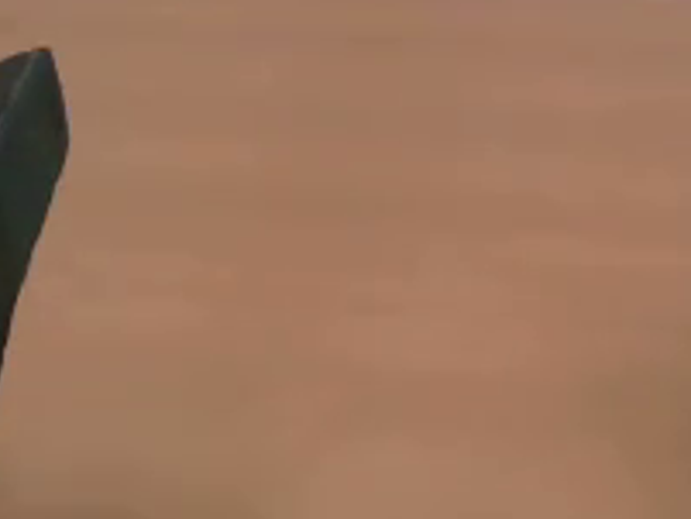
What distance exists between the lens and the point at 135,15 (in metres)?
0.891

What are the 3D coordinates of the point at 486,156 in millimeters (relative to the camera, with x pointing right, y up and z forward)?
(93, 69, 735)

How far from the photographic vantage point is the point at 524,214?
68.4cm

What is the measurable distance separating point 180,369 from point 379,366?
10.2cm

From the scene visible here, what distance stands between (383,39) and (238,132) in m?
0.167

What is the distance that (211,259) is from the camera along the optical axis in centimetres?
65.4

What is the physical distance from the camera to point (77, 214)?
0.686 metres

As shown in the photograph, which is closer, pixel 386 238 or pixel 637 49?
pixel 386 238

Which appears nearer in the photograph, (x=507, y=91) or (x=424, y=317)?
(x=424, y=317)

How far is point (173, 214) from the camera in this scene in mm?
686

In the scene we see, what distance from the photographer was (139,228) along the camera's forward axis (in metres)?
0.677

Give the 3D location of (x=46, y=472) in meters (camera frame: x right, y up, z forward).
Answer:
(-0.138, -0.097, 0.536)

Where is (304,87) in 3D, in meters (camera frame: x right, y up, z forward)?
(-0.030, 0.125, 0.803)

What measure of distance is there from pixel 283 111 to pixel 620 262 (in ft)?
0.860

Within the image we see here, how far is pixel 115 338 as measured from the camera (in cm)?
60.4

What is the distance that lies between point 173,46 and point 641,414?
471 mm

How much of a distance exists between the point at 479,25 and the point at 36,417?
1.600 ft

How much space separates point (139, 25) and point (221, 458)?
0.450m

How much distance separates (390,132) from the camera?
75.8 cm

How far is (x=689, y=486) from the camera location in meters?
0.524
